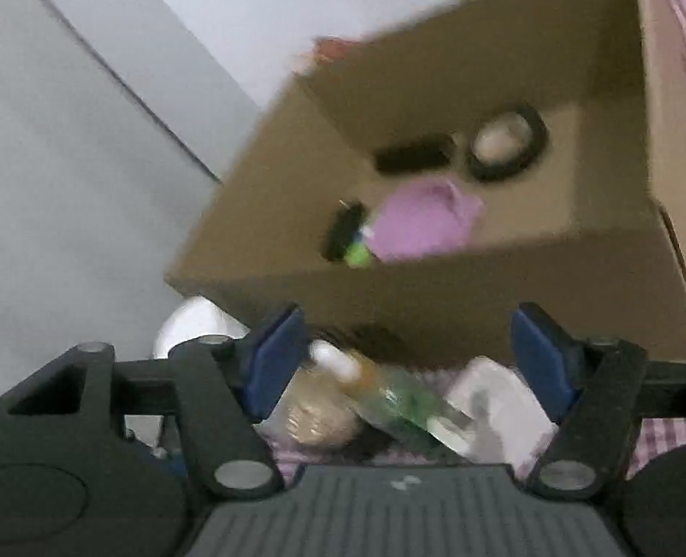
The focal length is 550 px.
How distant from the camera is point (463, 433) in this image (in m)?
0.226

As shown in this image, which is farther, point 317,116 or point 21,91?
point 21,91

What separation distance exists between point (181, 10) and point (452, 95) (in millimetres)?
898

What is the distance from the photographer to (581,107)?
353mm

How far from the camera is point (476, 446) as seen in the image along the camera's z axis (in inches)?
8.69

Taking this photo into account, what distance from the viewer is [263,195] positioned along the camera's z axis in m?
0.417

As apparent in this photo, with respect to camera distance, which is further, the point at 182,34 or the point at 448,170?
the point at 182,34

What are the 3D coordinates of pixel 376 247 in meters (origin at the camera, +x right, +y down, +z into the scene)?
(0.024, -0.023, 0.401)

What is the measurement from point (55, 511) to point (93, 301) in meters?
1.264

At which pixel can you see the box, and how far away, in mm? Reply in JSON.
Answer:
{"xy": [451, 295], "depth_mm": 225}

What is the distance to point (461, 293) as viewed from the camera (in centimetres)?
22.1

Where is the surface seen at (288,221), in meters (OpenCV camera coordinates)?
(-0.043, -0.045, 0.433)

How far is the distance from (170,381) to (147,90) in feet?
4.289

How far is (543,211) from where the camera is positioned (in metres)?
0.329

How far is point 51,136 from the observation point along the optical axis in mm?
1128

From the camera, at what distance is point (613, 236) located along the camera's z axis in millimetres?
161

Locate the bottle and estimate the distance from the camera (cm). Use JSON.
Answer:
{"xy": [392, 394], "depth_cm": 24.3}

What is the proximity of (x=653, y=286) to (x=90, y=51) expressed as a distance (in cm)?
139.4

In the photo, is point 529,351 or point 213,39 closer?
point 529,351

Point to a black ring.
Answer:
(506, 144)
